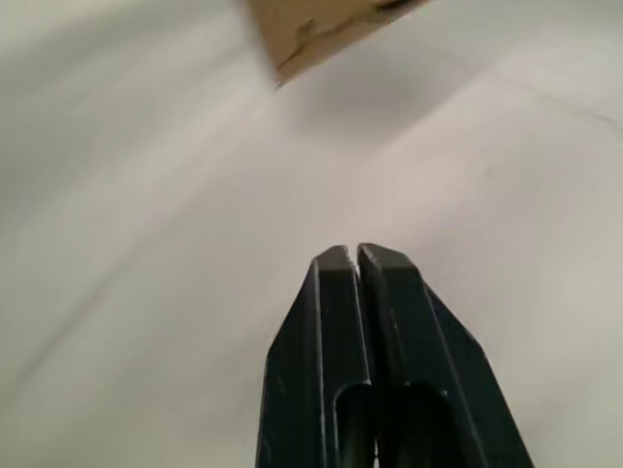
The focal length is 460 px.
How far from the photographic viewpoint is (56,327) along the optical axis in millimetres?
215

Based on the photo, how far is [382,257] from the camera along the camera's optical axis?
8.2cm

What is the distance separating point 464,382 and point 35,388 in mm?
201

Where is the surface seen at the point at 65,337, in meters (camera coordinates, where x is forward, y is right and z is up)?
(0.210, -0.113, -0.048)

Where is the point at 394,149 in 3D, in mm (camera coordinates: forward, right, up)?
(259, 47, 47)

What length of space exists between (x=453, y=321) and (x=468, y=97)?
24.6cm

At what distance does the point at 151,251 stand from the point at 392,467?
0.20 m

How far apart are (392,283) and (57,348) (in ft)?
0.63

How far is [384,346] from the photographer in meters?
0.07

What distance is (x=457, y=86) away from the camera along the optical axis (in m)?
0.29

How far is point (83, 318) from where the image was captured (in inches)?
8.48

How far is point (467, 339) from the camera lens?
6.7 centimetres

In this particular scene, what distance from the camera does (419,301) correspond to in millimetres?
69

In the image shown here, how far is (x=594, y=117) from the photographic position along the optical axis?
10.22 inches

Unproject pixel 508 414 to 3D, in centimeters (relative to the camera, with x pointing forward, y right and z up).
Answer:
(6.0, 2.6, -2.4)

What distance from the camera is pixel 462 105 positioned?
0.909ft
